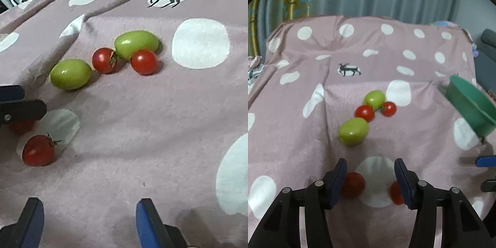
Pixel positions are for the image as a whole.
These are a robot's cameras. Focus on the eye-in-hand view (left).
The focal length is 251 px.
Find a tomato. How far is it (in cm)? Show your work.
Pixel: (39, 150)
Opposite edges: (22, 150), (55, 150)
Apparent span = 55 - 22 = 33 px
Physical span: about 3.1 cm
Depth = focal length * physical span / apparent span = 251 * 3.1 / 33 = 23.6 cm
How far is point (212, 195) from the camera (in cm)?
15.0
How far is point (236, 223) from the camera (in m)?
0.120
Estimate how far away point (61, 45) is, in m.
0.311
